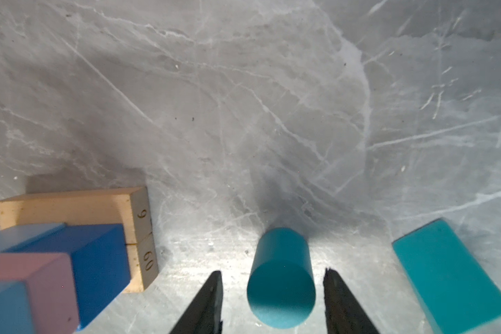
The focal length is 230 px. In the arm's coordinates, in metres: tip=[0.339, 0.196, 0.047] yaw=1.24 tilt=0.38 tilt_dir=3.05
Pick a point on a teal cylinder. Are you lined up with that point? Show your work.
Teal cylinder: at (282, 279)
Spot straight below the gripper: (272, 276)
Error right in the image ≈ 0.005 m
Error up in the image ≈ -0.002 m
Image right, in the arm's axes = (cos(yaw), sin(yaw)) = (cos(1.24), sin(1.24)) = (0.325, 0.946)
Image up, in the arm's axes = (-sin(yaw), cos(yaw)) = (-0.946, 0.325)
Move = error right × image right + error up × image up = 0.005 × (0.325, 0.946) + (-0.002) × (-0.946, 0.325) = (0.004, 0.004) m
Goal = tip + move = (0.339, 0.196) + (0.004, 0.004) = (0.343, 0.200) m
Distance to move = √(0.004² + 0.004²) = 0.006 m
Lined up (within 0.02 m)? 0.006 < 0.02, so yes
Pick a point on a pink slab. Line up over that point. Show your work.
Pink slab: at (12, 272)
Spot straight below the gripper: (272, 276)
Error right in the image ≈ -0.082 m
Error up in the image ≈ 0.015 m
Image right, in the arm's axes = (cos(yaw), sin(yaw)) = (cos(1.24), sin(1.24)) = (0.325, 0.946)
Image up, in the arm's axes = (-sin(yaw), cos(yaw)) = (-0.946, 0.325)
Move = error right × image right + error up × image up = -0.082 × (0.325, 0.946) + 0.015 × (-0.946, 0.325) = (-0.041, -0.073) m
Goal = tip + move = (0.339, 0.196) + (-0.041, -0.073) = (0.298, 0.123) m
Distance to move = √((-0.041)² + (-0.073)²) = 0.084 m
Lined up already (within 0.02 m)? 0.084 ≥ 0.02, so no
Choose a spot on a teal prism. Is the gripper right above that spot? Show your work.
Teal prism: at (449, 277)
Spot straight below the gripper: (272, 276)
Error right in the image ≈ 0.082 m
Error up in the image ≈ -0.007 m
Image right, in the arm's axes = (cos(yaw), sin(yaw)) = (cos(1.24), sin(1.24)) = (0.325, 0.946)
Image up, in the arm's axes = (-sin(yaw), cos(yaw)) = (-0.946, 0.325)
Move = error right × image right + error up × image up = 0.082 × (0.325, 0.946) + (-0.007) × (-0.946, 0.325) = (0.033, 0.075) m
Goal = tip + move = (0.339, 0.196) + (0.033, 0.075) = (0.372, 0.271) m
Distance to move = √(0.033² + 0.075²) = 0.082 m
Lined up (within 0.02 m)? 0.082 ≥ 0.02, so no
